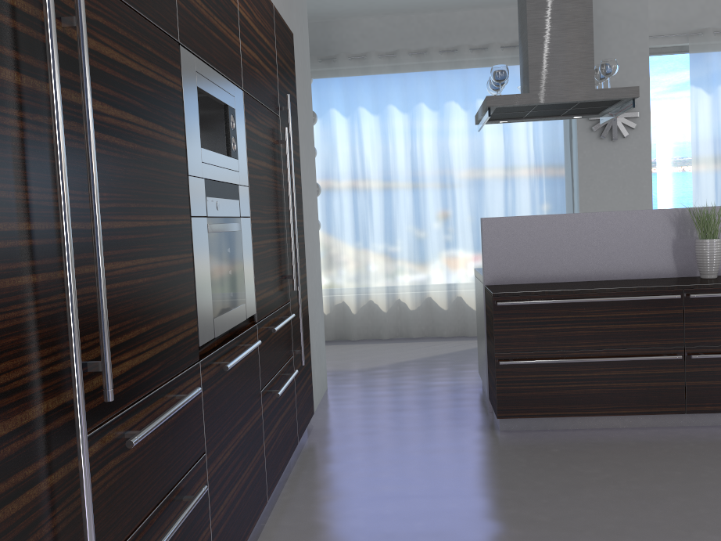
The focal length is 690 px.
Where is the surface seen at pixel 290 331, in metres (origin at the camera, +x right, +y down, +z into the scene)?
(-0.38, 0.33, 3.78)

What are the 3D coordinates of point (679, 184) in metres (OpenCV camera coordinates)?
(3.45, -0.93, 7.47)

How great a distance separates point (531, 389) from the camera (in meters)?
4.15

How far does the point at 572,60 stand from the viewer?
4505mm

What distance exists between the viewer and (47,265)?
134 centimetres

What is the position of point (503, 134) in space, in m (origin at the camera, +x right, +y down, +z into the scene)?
(1.51, -1.45, 7.35)

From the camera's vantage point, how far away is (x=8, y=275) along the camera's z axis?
47.5 inches

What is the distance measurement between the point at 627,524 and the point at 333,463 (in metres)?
1.56

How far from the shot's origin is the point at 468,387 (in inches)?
211

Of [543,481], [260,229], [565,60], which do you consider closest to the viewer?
[260,229]

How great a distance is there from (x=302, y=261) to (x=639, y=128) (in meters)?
4.61

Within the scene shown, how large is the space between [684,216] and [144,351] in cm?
380

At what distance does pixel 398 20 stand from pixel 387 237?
2338 millimetres

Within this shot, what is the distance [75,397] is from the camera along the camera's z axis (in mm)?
1347

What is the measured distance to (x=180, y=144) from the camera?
212 centimetres

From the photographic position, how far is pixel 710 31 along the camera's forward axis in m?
7.11

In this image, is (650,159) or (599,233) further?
(650,159)

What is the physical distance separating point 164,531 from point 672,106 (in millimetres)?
7202

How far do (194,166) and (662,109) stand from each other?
21.5ft

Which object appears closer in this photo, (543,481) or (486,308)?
(543,481)

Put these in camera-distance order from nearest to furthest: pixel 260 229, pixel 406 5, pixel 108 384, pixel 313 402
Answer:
1. pixel 108 384
2. pixel 260 229
3. pixel 313 402
4. pixel 406 5

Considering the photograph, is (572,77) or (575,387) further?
(572,77)

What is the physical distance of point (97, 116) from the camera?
1573 mm
